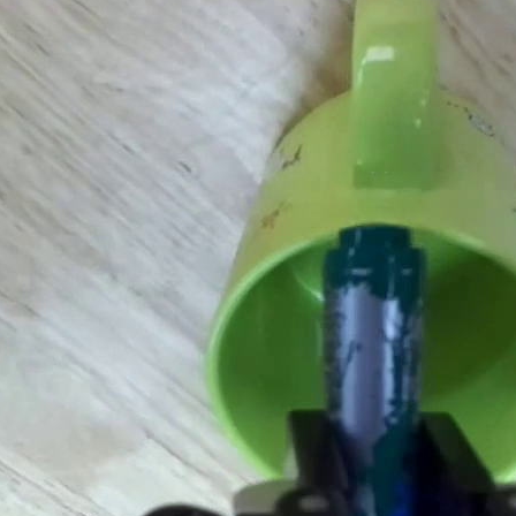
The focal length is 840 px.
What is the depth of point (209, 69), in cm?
25.7
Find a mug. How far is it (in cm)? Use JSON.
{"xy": [389, 159], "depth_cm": 18.1}
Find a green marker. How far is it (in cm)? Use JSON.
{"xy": [374, 263], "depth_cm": 15.9}
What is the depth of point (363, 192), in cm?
18.4
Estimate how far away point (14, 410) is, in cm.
35.7
